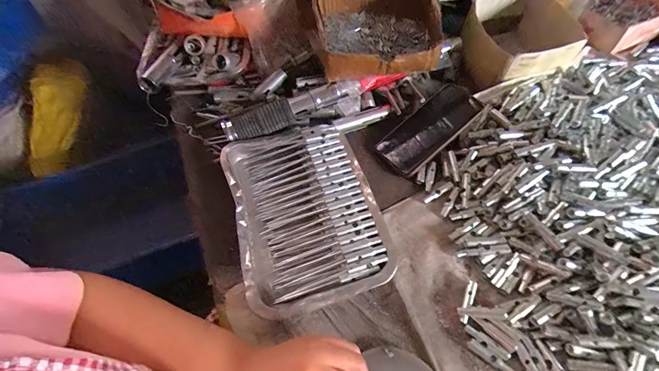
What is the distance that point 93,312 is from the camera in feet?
1.023

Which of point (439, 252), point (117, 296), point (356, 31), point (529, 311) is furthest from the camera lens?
point (356, 31)

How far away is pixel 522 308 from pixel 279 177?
0.341 m

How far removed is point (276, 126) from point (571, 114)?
42.1 cm

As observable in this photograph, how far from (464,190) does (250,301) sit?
0.313 metres

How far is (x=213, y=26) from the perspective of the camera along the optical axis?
0.521 metres

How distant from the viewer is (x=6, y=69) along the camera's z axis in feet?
2.677

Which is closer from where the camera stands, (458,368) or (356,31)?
(458,368)

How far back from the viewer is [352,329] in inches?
15.22

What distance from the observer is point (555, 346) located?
1.214 feet

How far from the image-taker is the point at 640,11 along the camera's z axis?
0.620 metres

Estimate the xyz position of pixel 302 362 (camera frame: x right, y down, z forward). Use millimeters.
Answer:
(-23, 152, 285)

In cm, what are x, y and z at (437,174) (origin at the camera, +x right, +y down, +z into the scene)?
(15.9, -1.5, 48.8)

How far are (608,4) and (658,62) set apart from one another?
161 millimetres

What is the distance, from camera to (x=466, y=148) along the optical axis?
504mm

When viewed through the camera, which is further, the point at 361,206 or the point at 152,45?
the point at 152,45

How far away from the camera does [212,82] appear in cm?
54.5

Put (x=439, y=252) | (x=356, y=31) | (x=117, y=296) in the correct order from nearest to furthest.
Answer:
1. (x=117, y=296)
2. (x=439, y=252)
3. (x=356, y=31)

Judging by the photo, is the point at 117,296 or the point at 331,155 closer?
the point at 117,296

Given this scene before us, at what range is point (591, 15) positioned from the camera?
58.1cm

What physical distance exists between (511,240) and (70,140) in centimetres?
106.5

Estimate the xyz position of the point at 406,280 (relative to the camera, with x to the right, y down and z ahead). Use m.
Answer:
(0.095, 0.117, 0.412)
